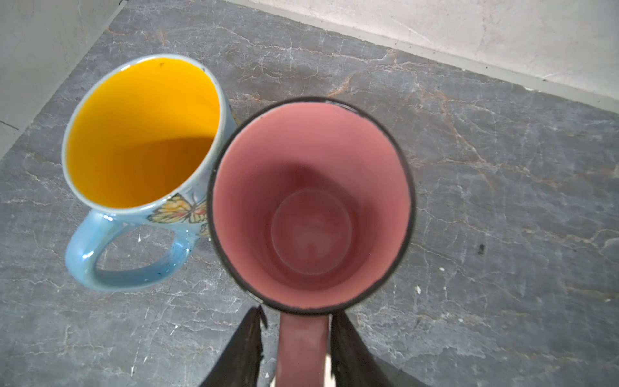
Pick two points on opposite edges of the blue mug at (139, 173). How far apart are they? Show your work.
True size ≈ 13.1 cm
Opposite edges: (108, 290), (171, 54)
Size in the image = √((171 - 108)² + (290 - 54)²) = 244 px
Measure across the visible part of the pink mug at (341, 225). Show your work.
True size ≈ 7.8 cm
Opposite edges: (231, 274), (414, 193)
Size in the image = √((414 - 231)² + (274 - 193)²) = 200 px
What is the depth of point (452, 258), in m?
0.188
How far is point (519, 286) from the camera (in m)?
0.178
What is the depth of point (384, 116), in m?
0.229
